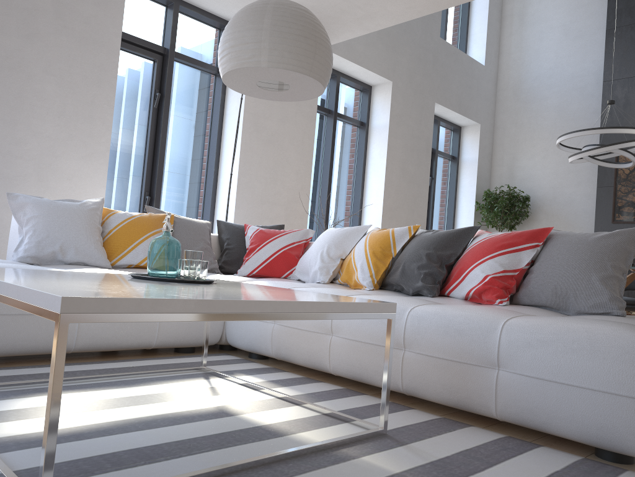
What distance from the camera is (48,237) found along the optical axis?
3.07 metres

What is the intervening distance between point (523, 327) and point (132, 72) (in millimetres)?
4427

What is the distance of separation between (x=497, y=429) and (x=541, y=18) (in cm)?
834

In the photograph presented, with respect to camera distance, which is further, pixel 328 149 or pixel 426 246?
pixel 328 149

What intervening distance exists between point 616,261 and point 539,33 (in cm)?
739

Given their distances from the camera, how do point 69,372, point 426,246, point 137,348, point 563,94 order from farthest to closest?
1. point 563,94
2. point 426,246
3. point 137,348
4. point 69,372

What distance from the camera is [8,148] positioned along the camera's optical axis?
3.98 m

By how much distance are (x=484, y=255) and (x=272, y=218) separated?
3290 mm

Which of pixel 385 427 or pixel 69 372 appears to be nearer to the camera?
pixel 385 427

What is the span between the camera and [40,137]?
413 cm

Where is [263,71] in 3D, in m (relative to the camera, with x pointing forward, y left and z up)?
(2.66, 0.26, 0.81)

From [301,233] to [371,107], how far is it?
3.82 metres

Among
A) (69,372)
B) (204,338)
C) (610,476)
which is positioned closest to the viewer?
(610,476)

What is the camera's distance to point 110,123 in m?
4.51

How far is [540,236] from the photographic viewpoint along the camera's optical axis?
269cm

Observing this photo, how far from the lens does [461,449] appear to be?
1.72 m

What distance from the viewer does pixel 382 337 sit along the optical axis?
2330 millimetres

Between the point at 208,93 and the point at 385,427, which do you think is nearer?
the point at 385,427

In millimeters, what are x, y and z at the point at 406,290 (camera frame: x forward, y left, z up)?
(3023, -489, -285)

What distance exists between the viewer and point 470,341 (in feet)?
6.70

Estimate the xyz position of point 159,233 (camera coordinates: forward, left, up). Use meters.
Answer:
(3.52, 1.01, 0.03)

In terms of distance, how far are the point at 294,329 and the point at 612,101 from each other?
4.76 m

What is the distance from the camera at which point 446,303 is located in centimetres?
266
